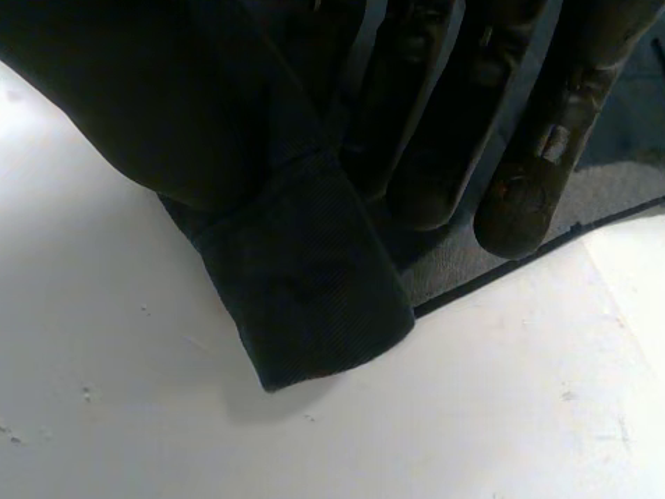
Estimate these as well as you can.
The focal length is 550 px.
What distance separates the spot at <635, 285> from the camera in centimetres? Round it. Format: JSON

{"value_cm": 23}

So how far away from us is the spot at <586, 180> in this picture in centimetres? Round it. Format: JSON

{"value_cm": 23}

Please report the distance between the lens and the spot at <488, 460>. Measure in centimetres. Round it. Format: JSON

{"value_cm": 16}

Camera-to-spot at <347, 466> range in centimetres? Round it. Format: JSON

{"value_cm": 14}

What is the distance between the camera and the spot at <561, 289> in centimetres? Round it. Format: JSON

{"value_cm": 20}

